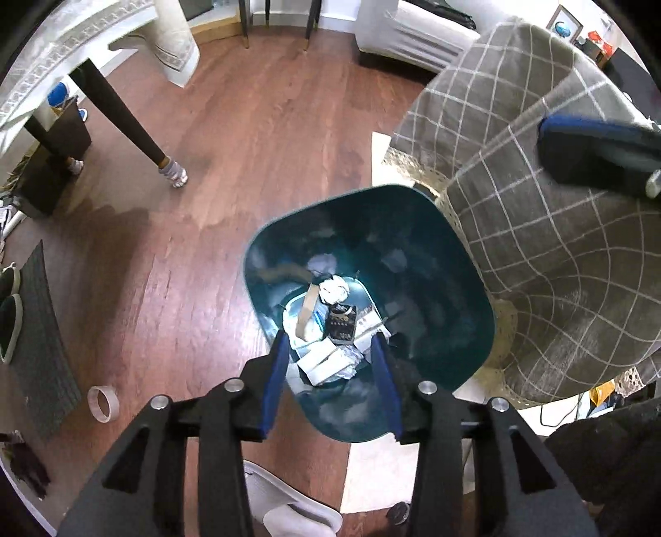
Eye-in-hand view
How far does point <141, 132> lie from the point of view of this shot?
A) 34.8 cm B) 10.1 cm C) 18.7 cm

A

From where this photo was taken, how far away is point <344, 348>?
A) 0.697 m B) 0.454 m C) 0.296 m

B

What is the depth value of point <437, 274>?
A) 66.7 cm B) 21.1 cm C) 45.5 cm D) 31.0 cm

D

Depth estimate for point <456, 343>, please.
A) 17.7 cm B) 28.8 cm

B

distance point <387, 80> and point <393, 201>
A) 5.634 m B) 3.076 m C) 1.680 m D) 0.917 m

D

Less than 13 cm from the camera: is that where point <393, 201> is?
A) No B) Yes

A

